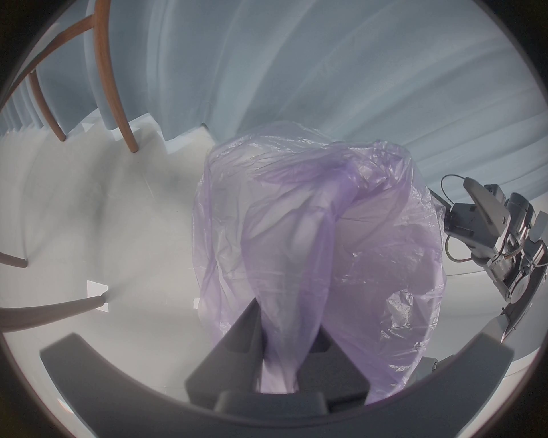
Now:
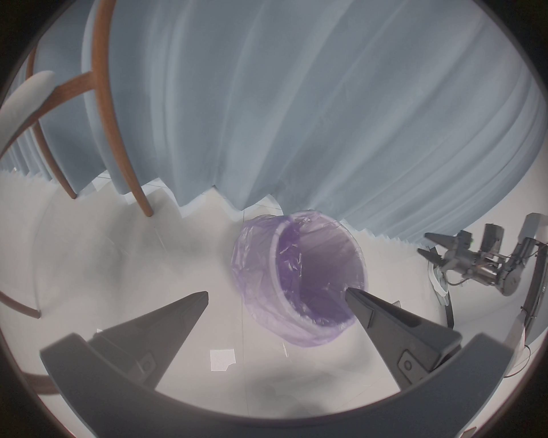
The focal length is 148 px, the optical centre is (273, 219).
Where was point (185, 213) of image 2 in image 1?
[172, 149]
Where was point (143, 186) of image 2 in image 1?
[130, 122]
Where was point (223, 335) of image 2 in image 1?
[196, 274]
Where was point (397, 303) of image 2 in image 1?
hidden
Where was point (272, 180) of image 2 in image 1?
[265, 122]
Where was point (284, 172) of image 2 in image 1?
[280, 117]
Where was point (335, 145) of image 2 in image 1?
[337, 94]
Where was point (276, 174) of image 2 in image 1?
[270, 117]
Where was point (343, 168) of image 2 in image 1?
[341, 118]
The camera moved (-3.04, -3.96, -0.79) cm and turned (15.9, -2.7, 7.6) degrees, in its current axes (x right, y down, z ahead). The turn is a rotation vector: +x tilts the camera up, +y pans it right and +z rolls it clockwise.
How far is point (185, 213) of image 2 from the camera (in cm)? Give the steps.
Same point in image 1: (172, 149)
Lens distortion: too large to triangulate
Estimated depth ≈ 43.6 cm
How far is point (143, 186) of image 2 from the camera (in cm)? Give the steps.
Same point in image 1: (130, 122)
Lens distortion: too large to triangulate
Estimated depth ≈ 41.0 cm
